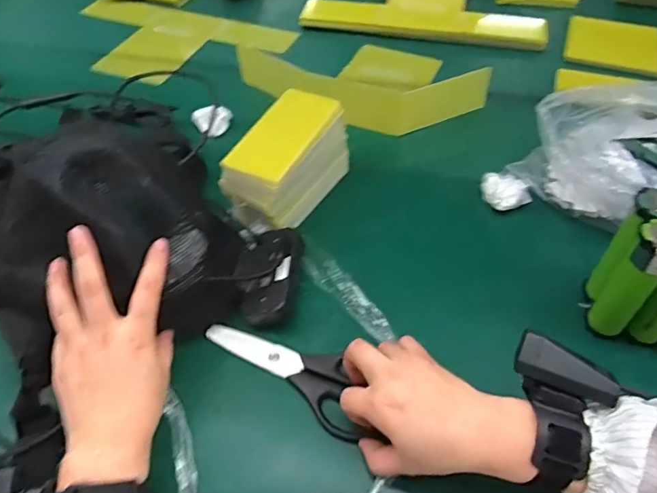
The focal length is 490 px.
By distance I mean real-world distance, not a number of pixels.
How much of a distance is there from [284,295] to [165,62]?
1.790 ft

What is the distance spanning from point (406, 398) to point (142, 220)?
0.870 ft

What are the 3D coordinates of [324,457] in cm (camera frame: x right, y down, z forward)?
(-0.3, 19.1, 46.8)

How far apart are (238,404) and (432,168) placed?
37.0 cm

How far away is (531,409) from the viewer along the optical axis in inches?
13.49

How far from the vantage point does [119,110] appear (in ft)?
2.322

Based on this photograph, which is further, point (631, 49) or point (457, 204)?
point (631, 49)

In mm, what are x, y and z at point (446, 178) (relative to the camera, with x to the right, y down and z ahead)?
(153, -88, 620)

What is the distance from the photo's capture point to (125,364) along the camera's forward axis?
39.4cm

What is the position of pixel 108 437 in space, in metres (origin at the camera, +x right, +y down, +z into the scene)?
(-0.152, 0.132, 0.367)

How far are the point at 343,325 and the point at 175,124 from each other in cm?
39.7

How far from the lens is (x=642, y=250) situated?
37.2cm

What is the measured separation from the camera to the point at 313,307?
50.5 cm

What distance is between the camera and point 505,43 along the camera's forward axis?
2.446 ft

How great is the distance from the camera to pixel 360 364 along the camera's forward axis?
1.343ft

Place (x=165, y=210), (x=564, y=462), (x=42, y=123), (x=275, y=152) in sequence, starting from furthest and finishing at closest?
(x=42, y=123), (x=275, y=152), (x=165, y=210), (x=564, y=462)

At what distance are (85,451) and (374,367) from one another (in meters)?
0.211

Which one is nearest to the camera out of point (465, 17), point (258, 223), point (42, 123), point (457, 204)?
point (258, 223)

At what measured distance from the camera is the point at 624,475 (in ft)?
1.006

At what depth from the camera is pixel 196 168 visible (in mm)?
613

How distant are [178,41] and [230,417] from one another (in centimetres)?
65.5

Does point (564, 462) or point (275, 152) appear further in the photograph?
point (275, 152)

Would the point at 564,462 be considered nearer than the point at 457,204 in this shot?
Yes
